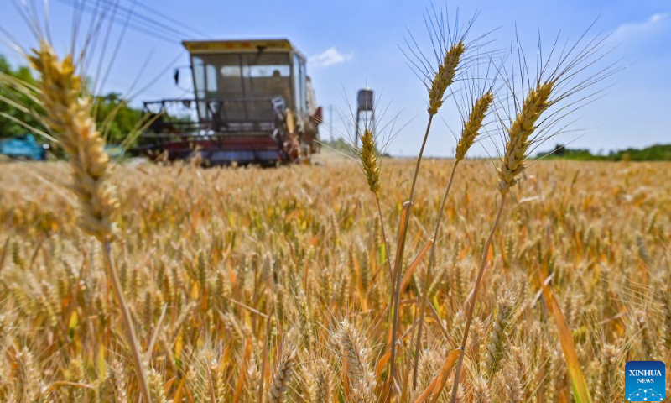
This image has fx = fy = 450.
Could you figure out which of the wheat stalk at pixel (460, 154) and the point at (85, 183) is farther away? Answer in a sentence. The wheat stalk at pixel (460, 154) lies farther out.
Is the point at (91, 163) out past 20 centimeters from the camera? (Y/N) Y
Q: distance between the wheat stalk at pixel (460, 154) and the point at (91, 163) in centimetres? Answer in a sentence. I'd say 41 centimeters.
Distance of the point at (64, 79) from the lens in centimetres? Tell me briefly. About 35 centimeters from the camera.
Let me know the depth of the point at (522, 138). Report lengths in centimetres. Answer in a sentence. It's 48 centimeters away.
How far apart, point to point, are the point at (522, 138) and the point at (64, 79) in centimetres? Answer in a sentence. I'd say 44 centimeters.
